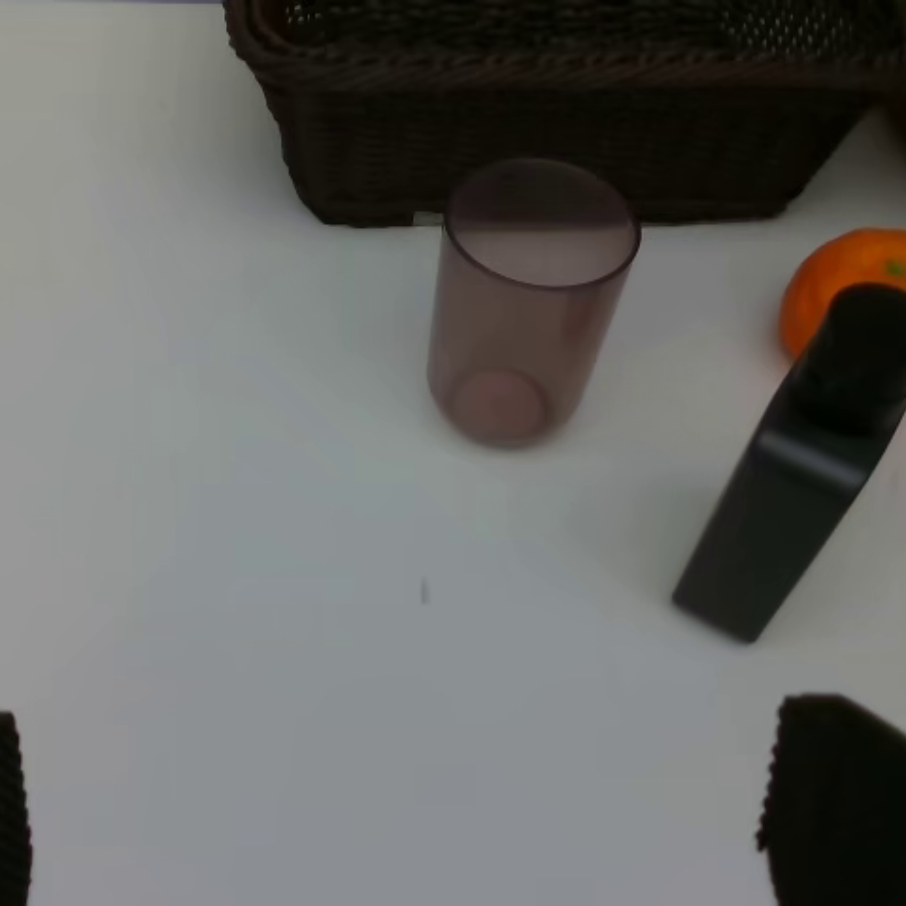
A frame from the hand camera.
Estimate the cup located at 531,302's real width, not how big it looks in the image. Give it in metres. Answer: Probably around 0.06 m.
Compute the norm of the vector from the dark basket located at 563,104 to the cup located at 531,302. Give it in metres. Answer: Around 0.12 m, point to point.
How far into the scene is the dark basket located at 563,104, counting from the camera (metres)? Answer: Maybe 0.46 m.
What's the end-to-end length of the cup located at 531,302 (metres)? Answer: It's 0.11 m long.
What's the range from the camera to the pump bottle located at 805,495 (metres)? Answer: Around 0.34 m.
